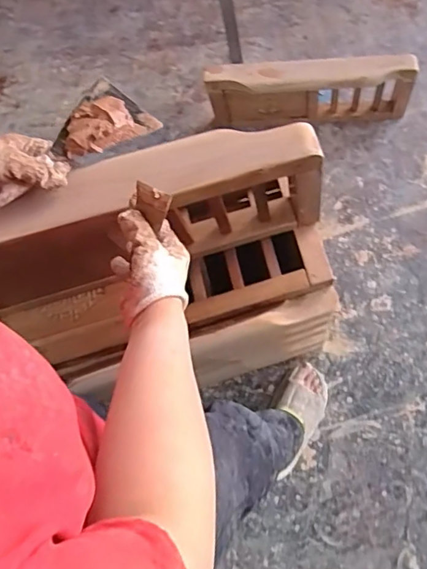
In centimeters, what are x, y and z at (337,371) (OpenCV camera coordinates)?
(31.3, 20.7, 121.0)

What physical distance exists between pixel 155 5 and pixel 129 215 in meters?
1.302

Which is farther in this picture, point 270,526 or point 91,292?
point 270,526

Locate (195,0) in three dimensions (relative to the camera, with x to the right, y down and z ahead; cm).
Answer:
(-6.8, -97.1, 152.2)

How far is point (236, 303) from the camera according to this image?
794 mm

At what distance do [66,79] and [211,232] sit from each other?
1.068 meters

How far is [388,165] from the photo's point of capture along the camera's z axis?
4.239 feet

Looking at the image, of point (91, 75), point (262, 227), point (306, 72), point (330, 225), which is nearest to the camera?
point (262, 227)

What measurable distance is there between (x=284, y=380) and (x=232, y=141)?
740 millimetres

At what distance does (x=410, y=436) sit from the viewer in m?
1.148

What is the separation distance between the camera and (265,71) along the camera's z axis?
1.148 metres

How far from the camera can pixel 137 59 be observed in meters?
1.505

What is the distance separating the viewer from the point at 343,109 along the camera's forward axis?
1.325 meters

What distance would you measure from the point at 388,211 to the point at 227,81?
0.570 meters

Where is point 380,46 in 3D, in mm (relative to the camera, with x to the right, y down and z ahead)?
(533, -766, 1365)

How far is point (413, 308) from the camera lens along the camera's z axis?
1203mm

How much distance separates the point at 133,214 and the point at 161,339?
149 mm

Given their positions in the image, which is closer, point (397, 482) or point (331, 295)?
point (331, 295)

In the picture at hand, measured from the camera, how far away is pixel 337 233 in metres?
1.282

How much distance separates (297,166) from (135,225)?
0.207 metres

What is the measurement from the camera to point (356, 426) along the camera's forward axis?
1.175 m

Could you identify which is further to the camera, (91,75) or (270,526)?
(91,75)

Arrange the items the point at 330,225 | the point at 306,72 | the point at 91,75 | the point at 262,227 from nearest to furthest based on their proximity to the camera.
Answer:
the point at 262,227, the point at 306,72, the point at 330,225, the point at 91,75
